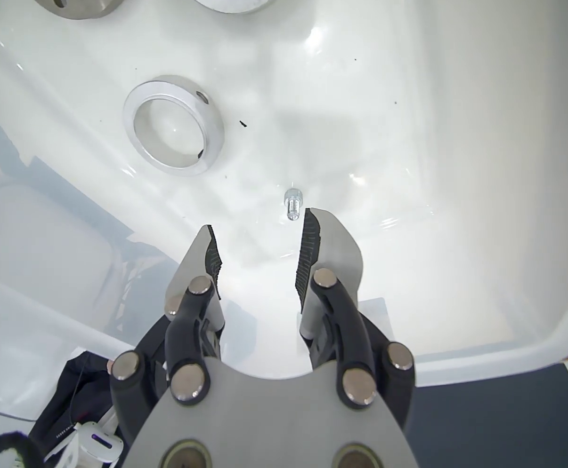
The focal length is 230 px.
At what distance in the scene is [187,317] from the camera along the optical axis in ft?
0.25

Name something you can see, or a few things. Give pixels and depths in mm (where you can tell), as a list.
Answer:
- small cap screw (291,204): 152 mm
- ring (174,127)
- clear tray (480,358)

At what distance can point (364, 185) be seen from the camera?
14.4cm

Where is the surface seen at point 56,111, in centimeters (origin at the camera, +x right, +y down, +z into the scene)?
(-13.1, -7.1, 11.7)

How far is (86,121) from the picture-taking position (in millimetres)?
121

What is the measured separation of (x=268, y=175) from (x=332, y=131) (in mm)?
46

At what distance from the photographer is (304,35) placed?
92mm

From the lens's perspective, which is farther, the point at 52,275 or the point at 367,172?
the point at 52,275

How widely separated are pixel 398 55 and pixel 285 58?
0.05 metres

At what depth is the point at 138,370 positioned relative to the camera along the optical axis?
0.06m

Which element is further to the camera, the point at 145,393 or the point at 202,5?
the point at 202,5

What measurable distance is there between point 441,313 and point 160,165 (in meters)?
0.32

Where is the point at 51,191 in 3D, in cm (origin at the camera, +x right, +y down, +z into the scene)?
(-17.9, -3.3, 16.0)

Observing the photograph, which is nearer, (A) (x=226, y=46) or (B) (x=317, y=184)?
(A) (x=226, y=46)

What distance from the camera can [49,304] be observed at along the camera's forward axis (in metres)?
0.09

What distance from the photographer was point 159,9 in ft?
0.28

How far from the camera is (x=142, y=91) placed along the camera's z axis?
0.10 meters

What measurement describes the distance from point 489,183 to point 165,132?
7.86 inches
